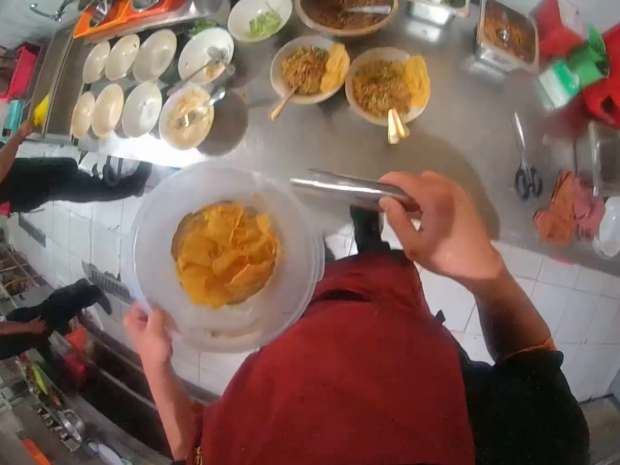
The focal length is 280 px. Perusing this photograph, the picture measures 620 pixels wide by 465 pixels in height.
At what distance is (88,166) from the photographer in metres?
1.735

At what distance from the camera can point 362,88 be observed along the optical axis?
50.4 cm

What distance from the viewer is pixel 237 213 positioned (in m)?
0.602

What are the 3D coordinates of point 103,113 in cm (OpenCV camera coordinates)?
(-65.2, -36.2, 64.6)

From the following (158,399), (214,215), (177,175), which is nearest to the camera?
(158,399)

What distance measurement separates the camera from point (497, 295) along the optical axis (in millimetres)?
246

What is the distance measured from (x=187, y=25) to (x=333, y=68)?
0.477 metres

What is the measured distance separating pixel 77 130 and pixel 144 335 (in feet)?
2.809

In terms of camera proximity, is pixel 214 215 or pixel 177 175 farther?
pixel 214 215

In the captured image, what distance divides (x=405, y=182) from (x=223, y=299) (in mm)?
455

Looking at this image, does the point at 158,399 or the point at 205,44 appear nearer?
the point at 158,399

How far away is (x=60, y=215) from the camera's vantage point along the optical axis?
1.917 m

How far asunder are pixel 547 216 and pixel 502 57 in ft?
1.283

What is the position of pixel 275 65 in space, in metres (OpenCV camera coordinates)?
(-0.075, -0.357, 0.522)

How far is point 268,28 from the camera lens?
1.787 feet

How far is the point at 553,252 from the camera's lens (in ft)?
1.613

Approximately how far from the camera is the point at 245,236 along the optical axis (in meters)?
0.589

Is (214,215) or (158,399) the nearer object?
(158,399)

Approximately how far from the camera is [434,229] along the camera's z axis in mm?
232

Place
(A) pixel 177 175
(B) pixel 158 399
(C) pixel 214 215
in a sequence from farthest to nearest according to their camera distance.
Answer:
(C) pixel 214 215, (A) pixel 177 175, (B) pixel 158 399

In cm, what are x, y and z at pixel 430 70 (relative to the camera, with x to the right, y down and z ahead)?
(26.9, -35.8, 50.6)

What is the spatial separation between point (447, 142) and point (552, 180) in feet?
0.992

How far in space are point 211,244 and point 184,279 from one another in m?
0.104
